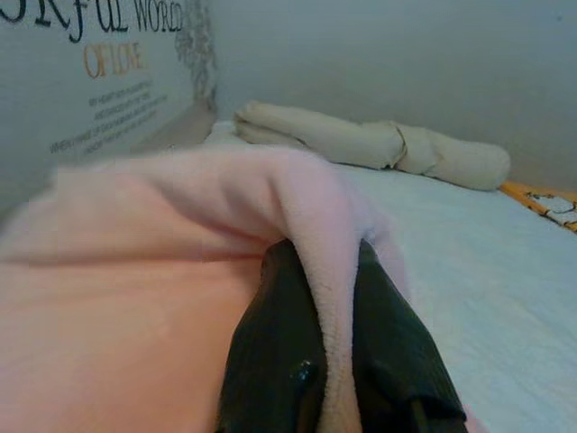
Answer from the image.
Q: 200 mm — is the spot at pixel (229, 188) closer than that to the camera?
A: yes
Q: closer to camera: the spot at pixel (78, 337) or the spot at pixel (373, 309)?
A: the spot at pixel (373, 309)
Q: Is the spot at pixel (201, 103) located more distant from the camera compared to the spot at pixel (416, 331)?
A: yes
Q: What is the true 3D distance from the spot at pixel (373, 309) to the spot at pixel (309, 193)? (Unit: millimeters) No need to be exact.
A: ~30 mm
